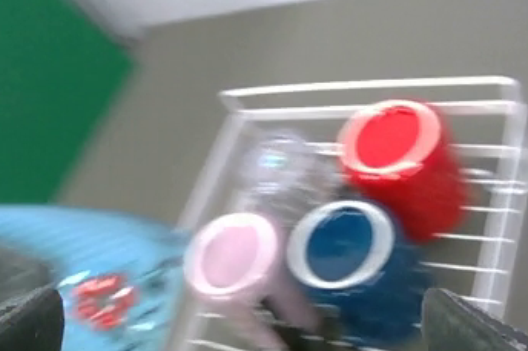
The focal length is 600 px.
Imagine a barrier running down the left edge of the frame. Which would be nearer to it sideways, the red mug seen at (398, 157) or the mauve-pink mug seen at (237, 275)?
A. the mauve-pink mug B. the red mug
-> A. the mauve-pink mug
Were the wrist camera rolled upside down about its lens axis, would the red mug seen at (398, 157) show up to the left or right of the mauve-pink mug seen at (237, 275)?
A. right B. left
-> B. left
